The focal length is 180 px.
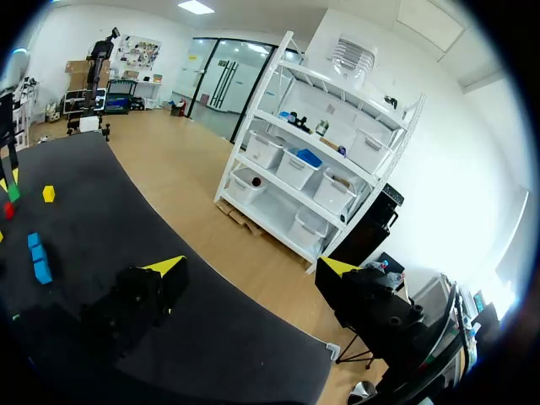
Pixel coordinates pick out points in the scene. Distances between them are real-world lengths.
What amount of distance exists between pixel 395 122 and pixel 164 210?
1.959 m

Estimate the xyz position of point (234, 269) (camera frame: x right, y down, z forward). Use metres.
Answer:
(-0.171, 0.540, 1.222)

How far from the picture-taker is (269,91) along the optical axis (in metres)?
2.824

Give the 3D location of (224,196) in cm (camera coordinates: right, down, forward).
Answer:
(-31.2, 0.3, 168.9)

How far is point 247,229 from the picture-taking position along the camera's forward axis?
163.7 cm

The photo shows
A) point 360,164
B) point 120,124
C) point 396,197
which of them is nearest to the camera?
point 360,164

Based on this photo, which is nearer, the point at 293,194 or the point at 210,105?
the point at 293,194

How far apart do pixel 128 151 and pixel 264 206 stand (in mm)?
1843

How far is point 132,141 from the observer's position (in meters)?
2.003

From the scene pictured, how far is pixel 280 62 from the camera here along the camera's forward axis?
3.560 ft

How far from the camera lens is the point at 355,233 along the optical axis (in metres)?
1.313

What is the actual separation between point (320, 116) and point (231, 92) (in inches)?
96.11

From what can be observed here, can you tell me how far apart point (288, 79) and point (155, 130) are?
2306 millimetres

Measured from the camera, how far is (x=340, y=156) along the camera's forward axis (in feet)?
3.574

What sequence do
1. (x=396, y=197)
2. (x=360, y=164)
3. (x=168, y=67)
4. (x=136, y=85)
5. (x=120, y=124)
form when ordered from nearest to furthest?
(x=360, y=164)
(x=396, y=197)
(x=120, y=124)
(x=136, y=85)
(x=168, y=67)

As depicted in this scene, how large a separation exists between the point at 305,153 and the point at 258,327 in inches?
53.62

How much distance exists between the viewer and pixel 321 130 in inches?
48.59

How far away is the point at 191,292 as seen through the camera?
10.99 inches

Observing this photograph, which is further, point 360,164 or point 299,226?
point 299,226

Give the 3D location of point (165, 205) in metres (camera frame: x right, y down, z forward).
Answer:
(-0.820, 0.086, 1.449)

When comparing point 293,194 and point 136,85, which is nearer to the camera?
point 293,194

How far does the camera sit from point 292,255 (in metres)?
1.583

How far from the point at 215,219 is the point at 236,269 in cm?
52.7
